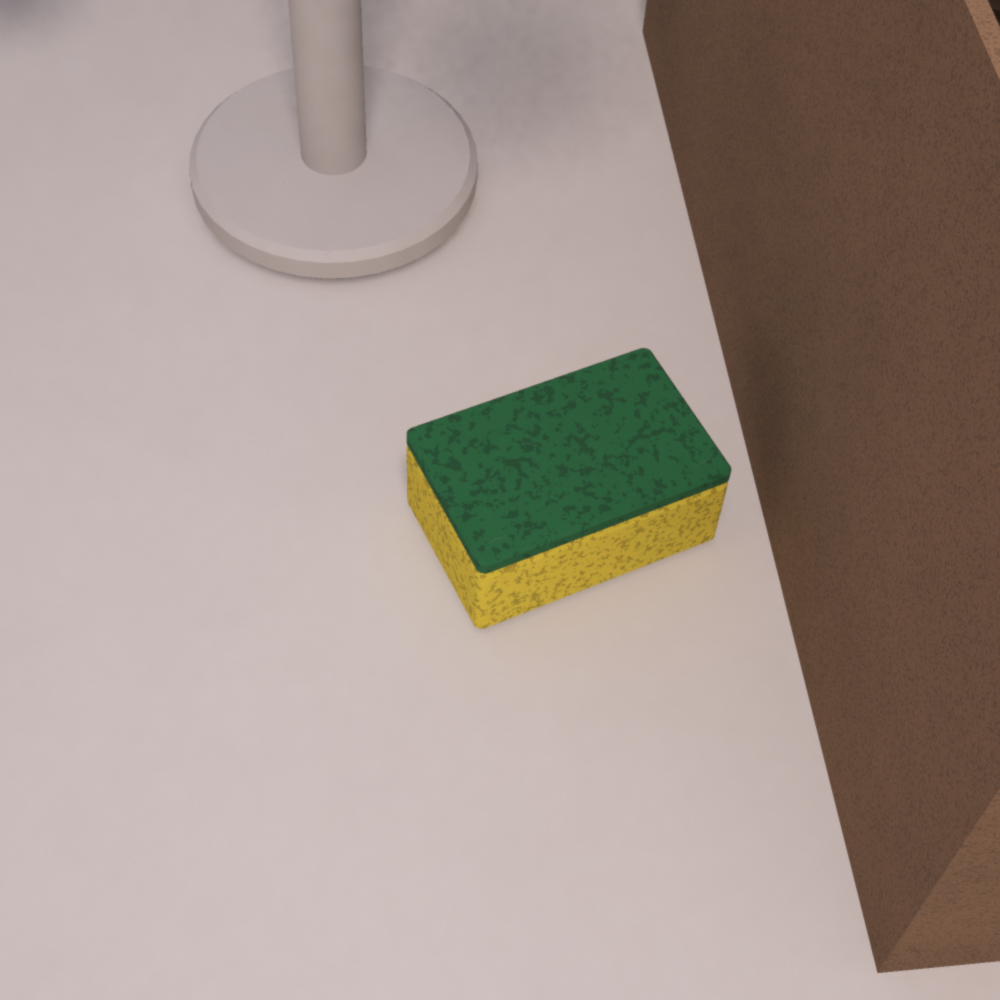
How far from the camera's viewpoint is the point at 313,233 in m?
0.577

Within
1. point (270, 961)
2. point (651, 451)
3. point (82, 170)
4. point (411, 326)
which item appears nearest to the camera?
point (270, 961)

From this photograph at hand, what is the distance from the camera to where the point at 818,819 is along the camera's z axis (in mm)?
467

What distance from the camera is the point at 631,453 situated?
0.494m

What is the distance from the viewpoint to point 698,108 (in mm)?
581

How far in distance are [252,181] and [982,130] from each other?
0.323 metres

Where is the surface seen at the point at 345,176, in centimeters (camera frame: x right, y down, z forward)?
(-5.7, -11.9, 59.4)

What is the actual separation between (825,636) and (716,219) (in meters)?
0.170

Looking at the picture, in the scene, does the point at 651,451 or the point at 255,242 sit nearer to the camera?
the point at 651,451

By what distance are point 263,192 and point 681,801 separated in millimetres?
271

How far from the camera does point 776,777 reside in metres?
0.474

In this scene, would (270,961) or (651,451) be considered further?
(651,451)

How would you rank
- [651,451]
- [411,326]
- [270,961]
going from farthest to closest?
1. [411,326]
2. [651,451]
3. [270,961]

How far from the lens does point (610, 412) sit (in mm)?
503

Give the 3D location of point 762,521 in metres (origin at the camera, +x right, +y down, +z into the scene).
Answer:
(0.086, 0.007, 0.528)

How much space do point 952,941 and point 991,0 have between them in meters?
0.316

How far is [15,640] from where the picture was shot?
19.33 inches

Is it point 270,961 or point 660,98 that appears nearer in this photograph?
point 270,961

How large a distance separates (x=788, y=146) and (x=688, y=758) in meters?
0.182

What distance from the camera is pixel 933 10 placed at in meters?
0.355

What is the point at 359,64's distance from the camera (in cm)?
56.2

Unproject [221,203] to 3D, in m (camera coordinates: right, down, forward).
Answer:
(-0.101, -0.107, 0.584)

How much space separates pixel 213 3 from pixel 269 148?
10.8 cm
